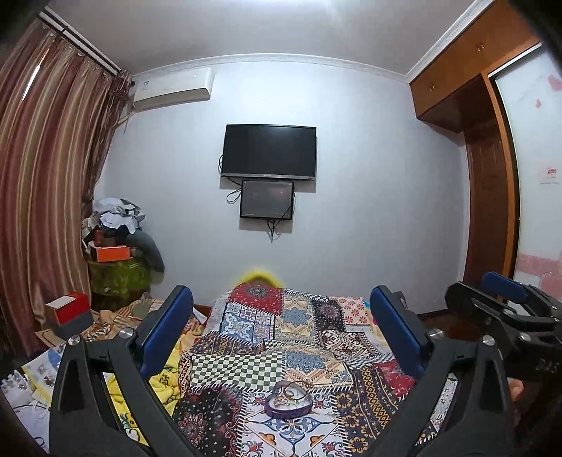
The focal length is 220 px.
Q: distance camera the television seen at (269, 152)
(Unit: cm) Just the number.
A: 160.2
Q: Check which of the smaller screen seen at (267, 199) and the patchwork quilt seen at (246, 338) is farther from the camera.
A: smaller screen
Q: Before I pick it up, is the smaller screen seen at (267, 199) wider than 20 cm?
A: Yes
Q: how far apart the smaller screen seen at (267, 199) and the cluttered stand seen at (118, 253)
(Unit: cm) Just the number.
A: 122.2
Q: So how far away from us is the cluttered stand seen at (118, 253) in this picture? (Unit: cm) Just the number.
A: 124.0
